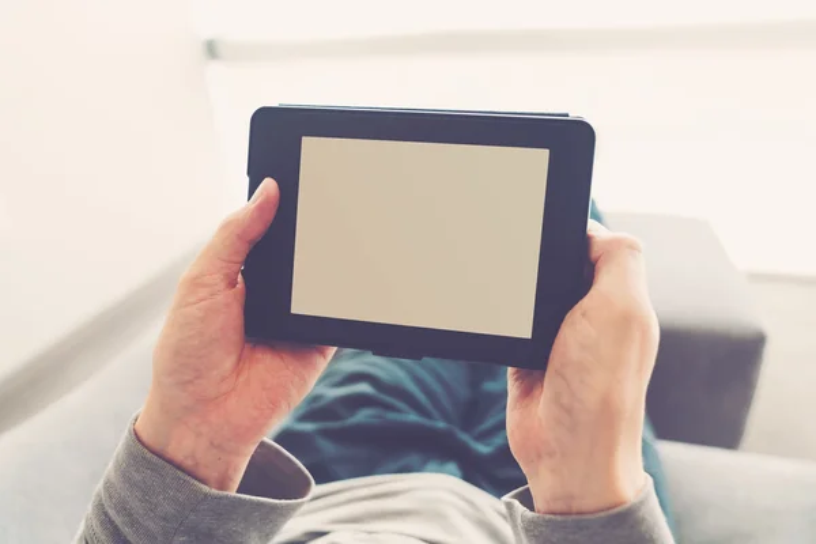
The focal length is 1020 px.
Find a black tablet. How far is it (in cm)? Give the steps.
Pixel: (420, 231)
Endpoints: (268, 231), (584, 231)
Size in the image = 584 - 268 = 316 px
Real size ≈ 15.7 cm
Depth = focal length × real size / size in the image = 1020 × 15.7 / 316 = 50.7 cm
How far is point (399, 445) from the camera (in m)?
0.71
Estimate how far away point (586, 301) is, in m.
0.49
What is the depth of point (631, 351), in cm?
48.1
